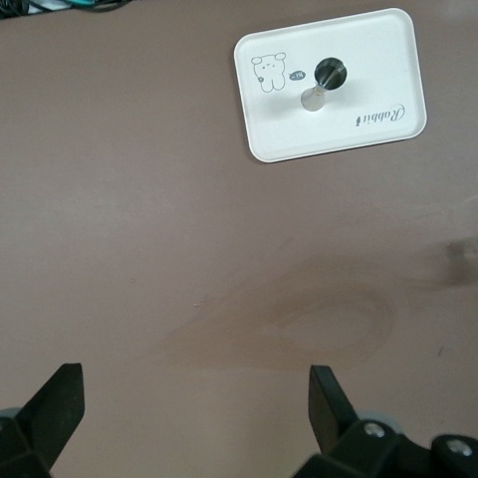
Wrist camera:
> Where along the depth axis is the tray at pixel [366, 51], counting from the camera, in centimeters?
66.1 cm
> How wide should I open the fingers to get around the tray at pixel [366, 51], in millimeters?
223 mm
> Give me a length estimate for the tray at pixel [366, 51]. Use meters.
0.313 m
